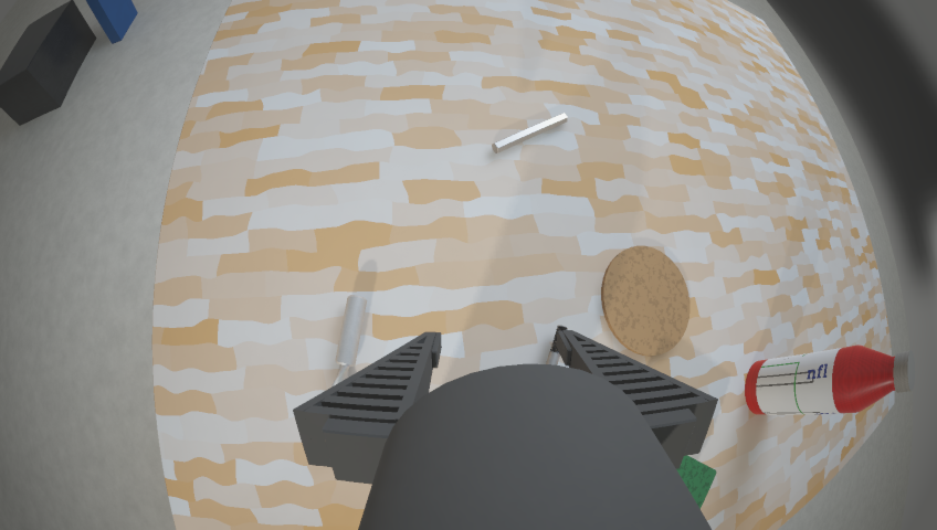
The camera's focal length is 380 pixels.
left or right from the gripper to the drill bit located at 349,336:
left
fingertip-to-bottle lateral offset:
right 26.6 cm
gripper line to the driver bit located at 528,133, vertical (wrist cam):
up 10.5 cm
